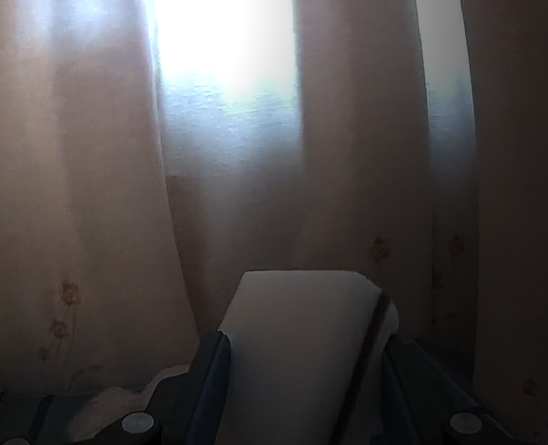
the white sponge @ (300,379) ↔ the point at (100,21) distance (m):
0.243
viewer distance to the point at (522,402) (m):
0.218
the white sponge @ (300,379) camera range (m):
0.096
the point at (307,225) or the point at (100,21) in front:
point at (100,21)
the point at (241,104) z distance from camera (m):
0.274
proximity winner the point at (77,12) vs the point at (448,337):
point at (77,12)
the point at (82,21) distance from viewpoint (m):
0.229
